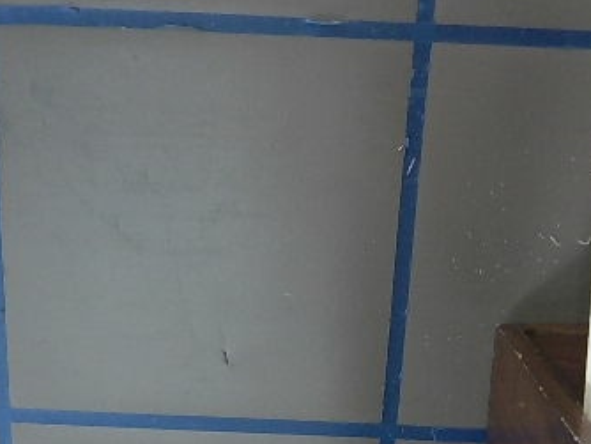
The point at column 39, row 16 — depth?
(A) 225 mm
(B) 452 mm
(C) 911 mm
-> B
how far away is the point at column 149, row 71 from the camera in this shot
(A) 262 mm
(B) 459 mm
(C) 804 mm
(D) 149 mm
-> B
What's the distance to the point at column 245, row 115 from the camera position?
(A) 463 mm
(B) 224 mm
(C) 1981 mm
(D) 958 mm
-> A
Please report the distance between the lens and the point at column 29, row 48.
(A) 257 mm
(B) 809 mm
(C) 456 mm
-> C
what depth is the point at column 376, row 23 at
(A) 947 mm
(B) 216 mm
(C) 1980 mm
(D) 453 mm
-> D
distance from camera to the point at column 149, row 216?
(A) 703 mm
(B) 322 mm
(C) 476 mm
(D) 1037 mm
-> C
What's the z-distance of the point at column 62, row 397 from the camera?
(A) 770 mm
(B) 500 mm
-> B
